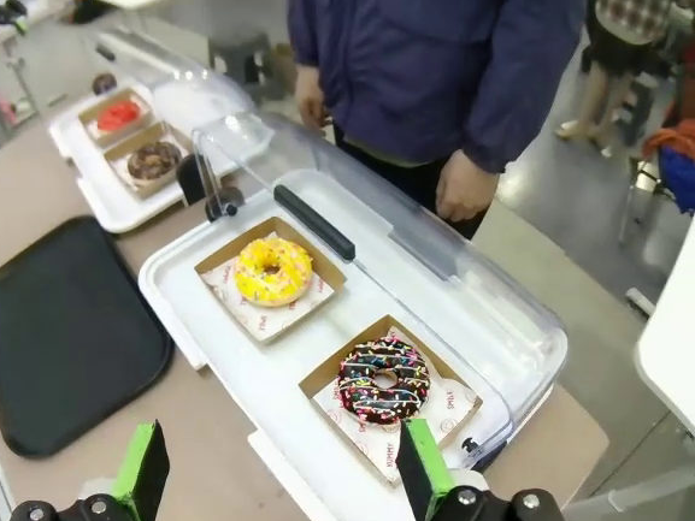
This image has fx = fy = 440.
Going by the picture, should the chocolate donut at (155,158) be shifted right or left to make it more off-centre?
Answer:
Left
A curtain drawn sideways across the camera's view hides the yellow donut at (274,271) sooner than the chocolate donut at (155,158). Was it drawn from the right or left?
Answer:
Right
